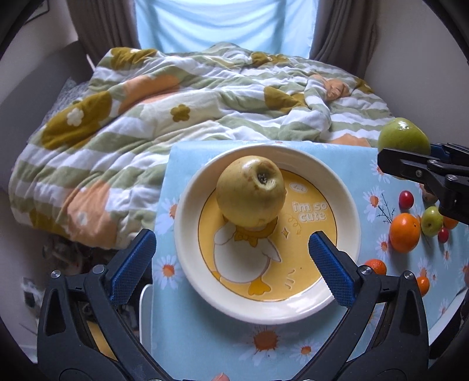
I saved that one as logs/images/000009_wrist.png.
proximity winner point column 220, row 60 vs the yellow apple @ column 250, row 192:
The yellow apple @ column 250, row 192.
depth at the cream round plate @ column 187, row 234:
0.172 m.
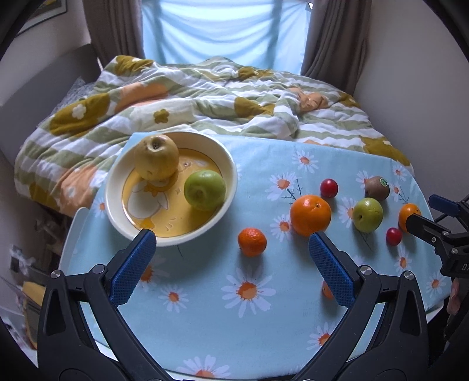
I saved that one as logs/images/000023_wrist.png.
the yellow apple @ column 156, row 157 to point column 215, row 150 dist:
0.096 m.
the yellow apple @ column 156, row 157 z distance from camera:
0.230 m.
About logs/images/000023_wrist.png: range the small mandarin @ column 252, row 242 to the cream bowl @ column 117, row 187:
0.217 m.
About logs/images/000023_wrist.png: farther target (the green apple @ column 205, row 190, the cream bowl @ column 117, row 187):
The cream bowl.
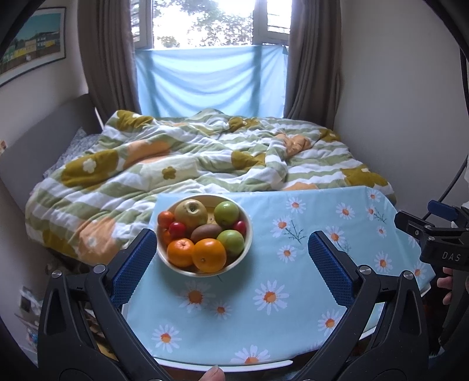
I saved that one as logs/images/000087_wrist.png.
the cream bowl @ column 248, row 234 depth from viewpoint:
0.344 m.
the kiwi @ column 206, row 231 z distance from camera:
0.326 m.
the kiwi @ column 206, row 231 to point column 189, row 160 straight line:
0.557 m.
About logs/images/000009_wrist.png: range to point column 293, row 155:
0.220 m.
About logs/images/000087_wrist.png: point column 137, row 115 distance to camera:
0.982 m.
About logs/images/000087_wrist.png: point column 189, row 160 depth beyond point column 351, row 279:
0.767 m.
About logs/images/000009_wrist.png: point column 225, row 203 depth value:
0.163 m.
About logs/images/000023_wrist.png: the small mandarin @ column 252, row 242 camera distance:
0.195 m.
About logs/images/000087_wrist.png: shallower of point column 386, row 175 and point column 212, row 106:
Point column 386, row 175.
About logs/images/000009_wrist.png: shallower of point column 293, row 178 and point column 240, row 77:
Point column 293, row 178.
